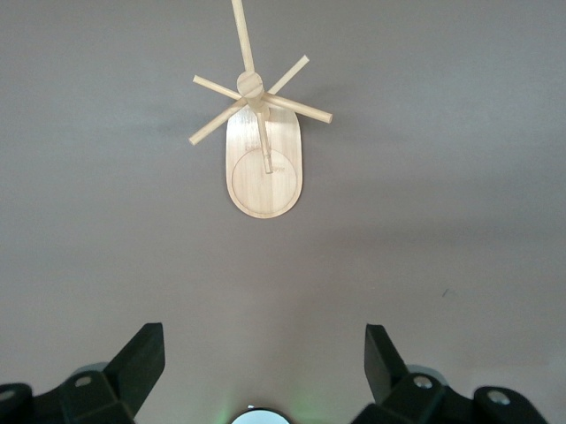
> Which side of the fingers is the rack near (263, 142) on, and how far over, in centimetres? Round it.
Left 2 centimetres
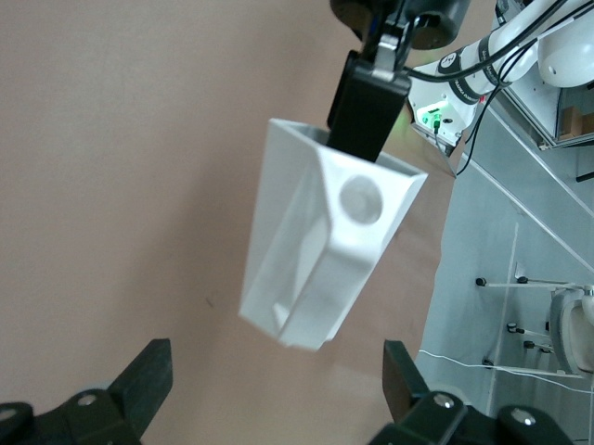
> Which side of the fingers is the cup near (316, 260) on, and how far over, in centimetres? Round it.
Right 2 centimetres
